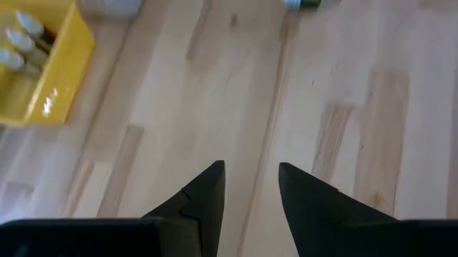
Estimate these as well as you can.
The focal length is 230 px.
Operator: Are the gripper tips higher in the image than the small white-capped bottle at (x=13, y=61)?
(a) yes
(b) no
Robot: b
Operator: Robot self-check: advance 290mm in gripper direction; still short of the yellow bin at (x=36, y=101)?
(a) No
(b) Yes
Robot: a
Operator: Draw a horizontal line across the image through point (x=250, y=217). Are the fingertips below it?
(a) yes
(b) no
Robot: b
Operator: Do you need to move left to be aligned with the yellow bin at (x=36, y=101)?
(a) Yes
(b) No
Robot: a
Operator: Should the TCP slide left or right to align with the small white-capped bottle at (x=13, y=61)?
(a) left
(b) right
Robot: a
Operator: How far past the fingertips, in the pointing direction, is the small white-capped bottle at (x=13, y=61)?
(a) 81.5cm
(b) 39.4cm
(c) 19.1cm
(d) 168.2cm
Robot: c
